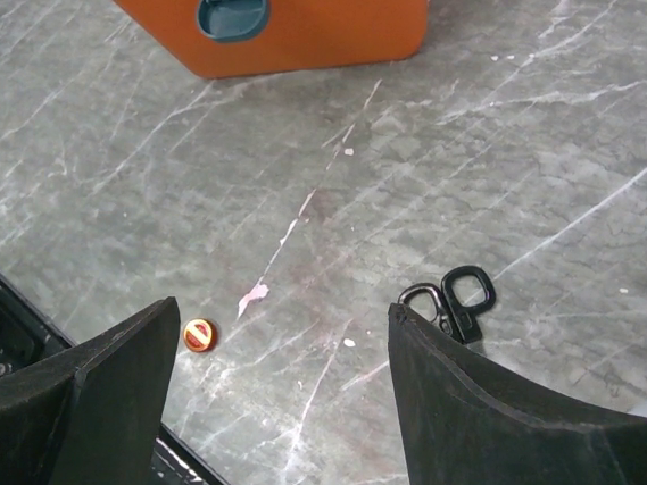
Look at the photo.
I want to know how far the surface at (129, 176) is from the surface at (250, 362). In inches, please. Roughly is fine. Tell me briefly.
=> Between the surface at (129, 176) and the surface at (250, 362), the distance is 8 inches.
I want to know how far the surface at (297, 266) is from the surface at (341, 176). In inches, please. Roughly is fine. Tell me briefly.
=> Between the surface at (297, 266) and the surface at (341, 176), the distance is 3 inches.
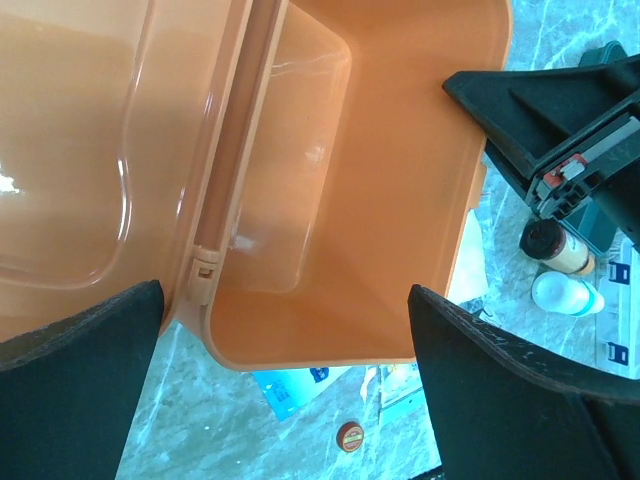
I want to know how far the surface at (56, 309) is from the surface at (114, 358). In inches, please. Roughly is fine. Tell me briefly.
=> Between the surface at (56, 309) and the surface at (114, 358), the distance is 6 inches.
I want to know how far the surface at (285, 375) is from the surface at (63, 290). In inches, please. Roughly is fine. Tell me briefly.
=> Between the surface at (285, 375) and the surface at (63, 290), the distance is 7 inches.
